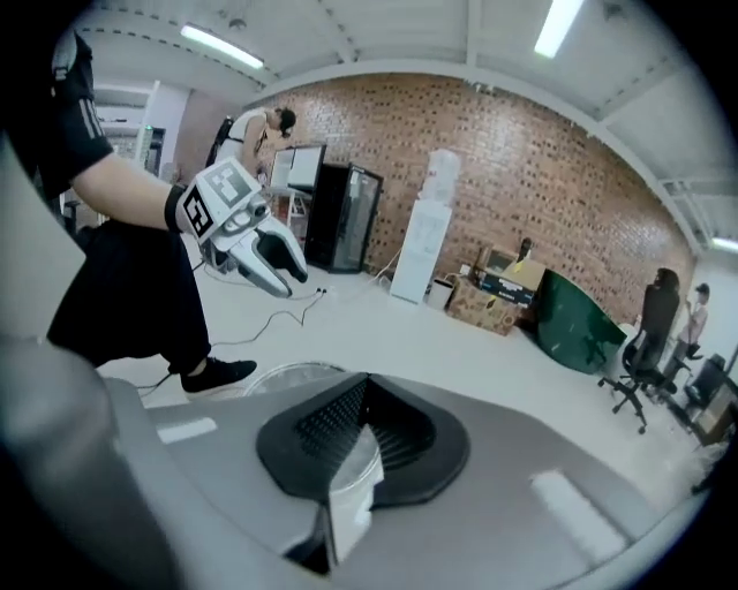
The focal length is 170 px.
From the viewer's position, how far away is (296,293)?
48.02 inches

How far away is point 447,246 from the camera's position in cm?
164.9

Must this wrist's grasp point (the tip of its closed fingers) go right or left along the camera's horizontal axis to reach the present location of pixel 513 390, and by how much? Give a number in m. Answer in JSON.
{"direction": "right", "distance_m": 0.796}

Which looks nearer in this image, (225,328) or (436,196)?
(225,328)

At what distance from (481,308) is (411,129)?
1.885 metres

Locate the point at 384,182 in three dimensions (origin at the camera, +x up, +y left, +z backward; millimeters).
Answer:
(1123, -166, -1661)

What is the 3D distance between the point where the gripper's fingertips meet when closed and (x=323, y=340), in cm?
78.8

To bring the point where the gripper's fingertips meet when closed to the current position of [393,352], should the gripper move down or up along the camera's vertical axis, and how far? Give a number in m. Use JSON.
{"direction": "down", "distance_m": 0.274}

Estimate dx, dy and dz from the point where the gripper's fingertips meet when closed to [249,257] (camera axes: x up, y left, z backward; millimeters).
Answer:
(93, 145, -88)

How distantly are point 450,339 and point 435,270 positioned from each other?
0.879 meters

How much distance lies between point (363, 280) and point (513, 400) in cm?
154.2

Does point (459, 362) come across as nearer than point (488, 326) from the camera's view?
Yes

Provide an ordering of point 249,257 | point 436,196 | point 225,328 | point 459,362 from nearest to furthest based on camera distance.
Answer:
point 249,257 → point 225,328 → point 459,362 → point 436,196

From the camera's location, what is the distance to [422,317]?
1.315 meters

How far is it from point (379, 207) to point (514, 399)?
6.330ft

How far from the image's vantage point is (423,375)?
0.752 metres

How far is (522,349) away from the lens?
112.4 cm

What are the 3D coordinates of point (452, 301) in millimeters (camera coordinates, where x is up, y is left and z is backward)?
(-104, -717, -1403)

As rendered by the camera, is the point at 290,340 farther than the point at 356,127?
No

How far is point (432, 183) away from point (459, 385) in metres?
1.434

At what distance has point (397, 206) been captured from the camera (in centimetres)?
170.3

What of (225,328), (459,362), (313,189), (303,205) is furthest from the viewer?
(303,205)

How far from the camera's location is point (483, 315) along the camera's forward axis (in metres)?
1.330

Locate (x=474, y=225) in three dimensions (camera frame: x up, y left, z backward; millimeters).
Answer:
(627, -1034, -1496)

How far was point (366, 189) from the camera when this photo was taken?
156.3 cm

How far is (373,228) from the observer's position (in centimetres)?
186.8

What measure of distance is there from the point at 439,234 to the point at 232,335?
149.1 centimetres
